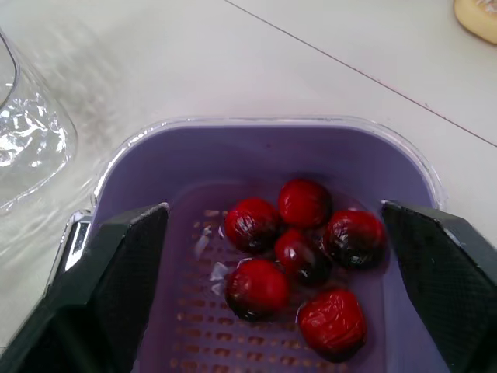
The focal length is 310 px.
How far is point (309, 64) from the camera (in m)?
0.25
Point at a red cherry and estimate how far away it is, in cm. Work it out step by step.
Location: (331, 322)
Edge pixels: (306, 340), (362, 312)
Size in the image = √((362 - 306)² + (340 - 312)²) = 63 px
Physical size ≈ 3.0 cm
Distance = focal length · physical size / size in the image = 310 · 3.0 / 63 = 14.8 cm
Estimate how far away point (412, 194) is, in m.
0.13
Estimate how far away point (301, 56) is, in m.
0.25
